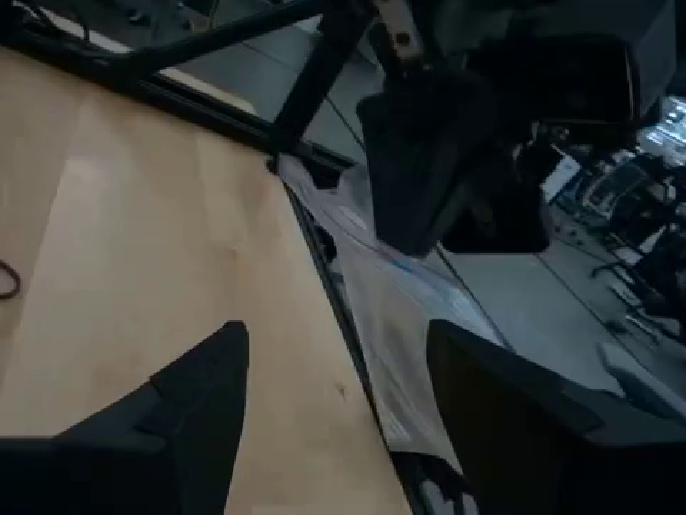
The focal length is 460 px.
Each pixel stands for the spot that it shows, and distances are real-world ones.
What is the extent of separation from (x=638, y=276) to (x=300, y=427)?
4.942 m

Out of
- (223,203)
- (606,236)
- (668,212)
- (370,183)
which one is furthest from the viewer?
(606,236)

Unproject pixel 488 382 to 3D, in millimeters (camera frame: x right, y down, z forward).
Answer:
(24, 21, 81)

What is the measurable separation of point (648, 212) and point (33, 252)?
17.085ft

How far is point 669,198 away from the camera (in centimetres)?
440.9

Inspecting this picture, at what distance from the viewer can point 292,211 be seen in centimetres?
54.7

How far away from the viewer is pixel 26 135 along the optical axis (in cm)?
36.9

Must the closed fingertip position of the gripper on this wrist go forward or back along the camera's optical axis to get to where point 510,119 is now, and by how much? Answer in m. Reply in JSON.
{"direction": "forward", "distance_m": 0.113}

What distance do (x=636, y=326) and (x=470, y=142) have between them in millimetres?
4392

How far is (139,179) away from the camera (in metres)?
0.416

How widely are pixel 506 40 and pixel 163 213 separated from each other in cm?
30.2

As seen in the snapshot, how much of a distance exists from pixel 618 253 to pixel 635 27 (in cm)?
509.4

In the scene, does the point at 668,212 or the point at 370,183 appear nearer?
the point at 370,183

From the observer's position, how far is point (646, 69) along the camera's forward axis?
0.647ft

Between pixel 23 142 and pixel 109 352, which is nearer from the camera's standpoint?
pixel 109 352

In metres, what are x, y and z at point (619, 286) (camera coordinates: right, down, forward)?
(2.510, 0.269, 4.450)

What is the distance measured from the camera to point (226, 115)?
615 mm

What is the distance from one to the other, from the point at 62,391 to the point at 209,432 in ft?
0.666

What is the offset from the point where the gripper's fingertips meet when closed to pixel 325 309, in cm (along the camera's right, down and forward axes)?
(-1.8, 2.8, 31.9)

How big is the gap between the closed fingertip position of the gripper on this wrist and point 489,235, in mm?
190

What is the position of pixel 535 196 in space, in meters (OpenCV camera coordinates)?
(0.099, -0.032, 0.252)

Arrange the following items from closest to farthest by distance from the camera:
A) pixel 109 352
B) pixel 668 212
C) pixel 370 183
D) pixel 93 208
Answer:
pixel 370 183, pixel 109 352, pixel 93 208, pixel 668 212

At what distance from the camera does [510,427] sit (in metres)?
0.075

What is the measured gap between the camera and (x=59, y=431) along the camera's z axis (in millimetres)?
212

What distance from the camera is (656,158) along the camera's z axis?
179.06 inches

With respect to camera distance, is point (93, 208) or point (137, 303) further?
point (93, 208)

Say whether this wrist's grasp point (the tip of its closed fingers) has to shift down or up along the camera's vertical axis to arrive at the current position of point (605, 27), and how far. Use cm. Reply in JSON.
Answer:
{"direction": "up", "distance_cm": 11.2}
